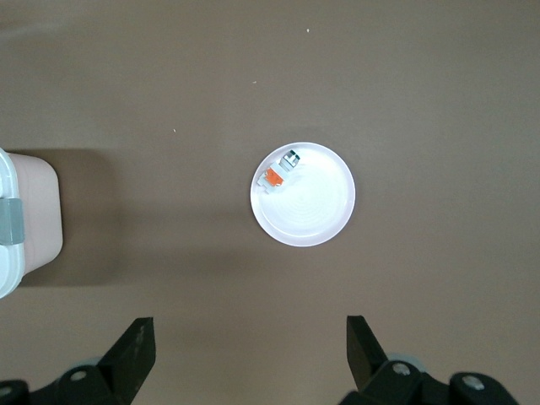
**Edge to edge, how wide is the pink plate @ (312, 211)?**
My estimate is 0.187m.

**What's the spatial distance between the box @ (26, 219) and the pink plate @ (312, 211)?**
Around 0.462m, point to point.

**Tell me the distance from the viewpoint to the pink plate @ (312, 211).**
The depth is 0.595m.

